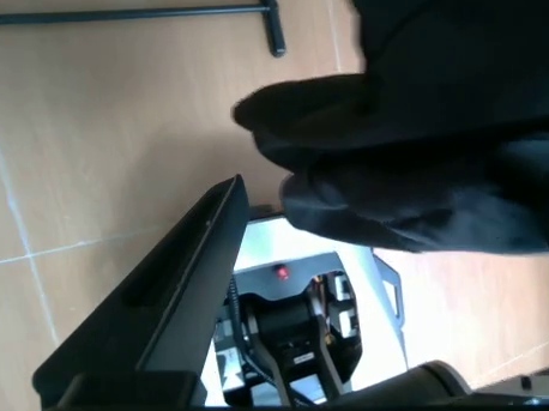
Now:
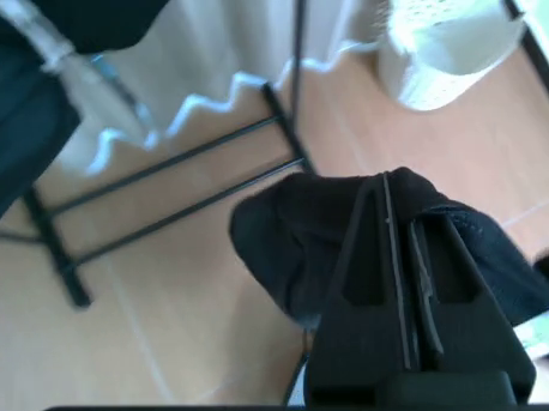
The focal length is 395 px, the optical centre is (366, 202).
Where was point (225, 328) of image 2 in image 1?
[120, 177]
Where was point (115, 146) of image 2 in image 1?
out of view
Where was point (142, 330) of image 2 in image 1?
[2, 145]
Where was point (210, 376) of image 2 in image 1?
[86, 226]
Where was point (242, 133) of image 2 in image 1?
out of view
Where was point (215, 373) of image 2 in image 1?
[93, 224]
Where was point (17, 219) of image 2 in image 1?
out of view
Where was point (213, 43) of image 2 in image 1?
out of view
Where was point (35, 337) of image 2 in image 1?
out of view
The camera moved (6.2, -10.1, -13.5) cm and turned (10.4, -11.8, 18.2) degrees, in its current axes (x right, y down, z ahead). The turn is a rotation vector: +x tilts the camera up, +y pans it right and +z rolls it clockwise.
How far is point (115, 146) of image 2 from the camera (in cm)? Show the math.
In image 1: out of view, so can't triangulate
Depth by eye: about 122.2 cm
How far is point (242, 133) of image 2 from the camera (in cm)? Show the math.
In image 1: out of view, so can't triangulate
Depth by eye: about 129.9 cm
